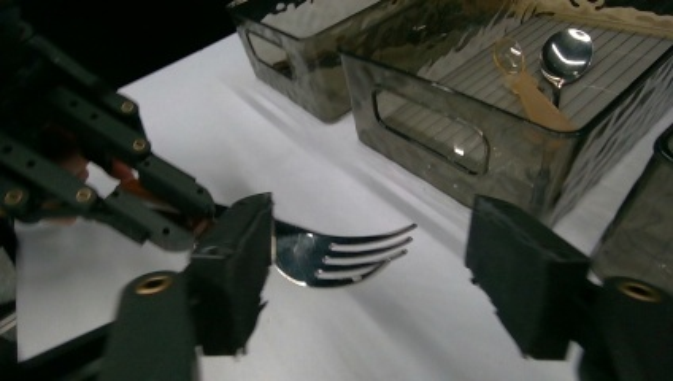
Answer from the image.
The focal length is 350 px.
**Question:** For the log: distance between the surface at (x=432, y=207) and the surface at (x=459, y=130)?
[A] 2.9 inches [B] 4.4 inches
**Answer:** [A]

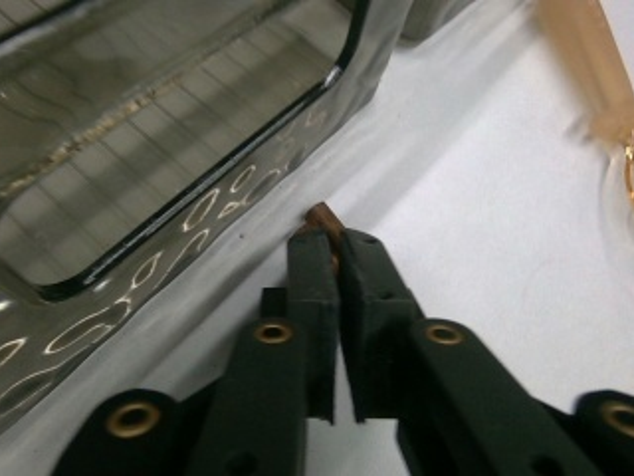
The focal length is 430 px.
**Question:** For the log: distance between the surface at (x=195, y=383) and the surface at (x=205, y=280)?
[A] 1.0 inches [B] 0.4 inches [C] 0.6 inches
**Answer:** [A]

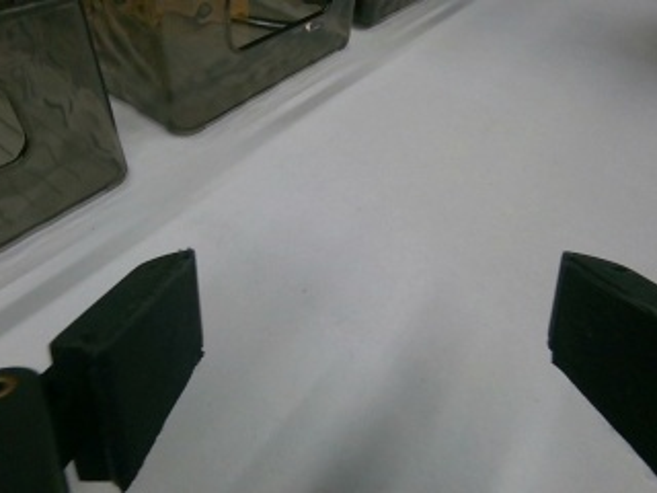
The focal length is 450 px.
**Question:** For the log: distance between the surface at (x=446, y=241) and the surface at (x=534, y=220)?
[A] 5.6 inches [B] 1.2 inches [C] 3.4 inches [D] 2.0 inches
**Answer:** [D]

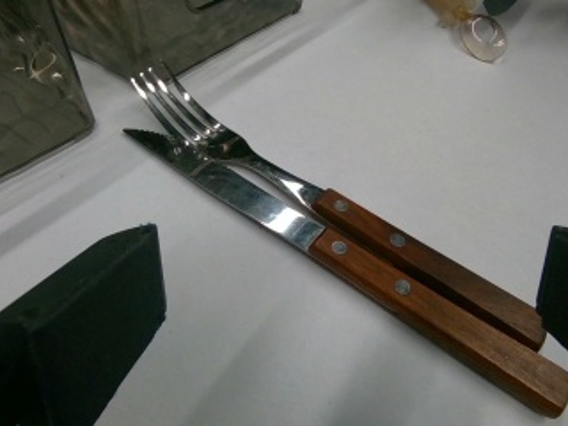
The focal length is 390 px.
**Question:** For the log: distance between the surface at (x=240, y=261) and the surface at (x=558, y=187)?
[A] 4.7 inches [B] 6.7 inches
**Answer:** [B]

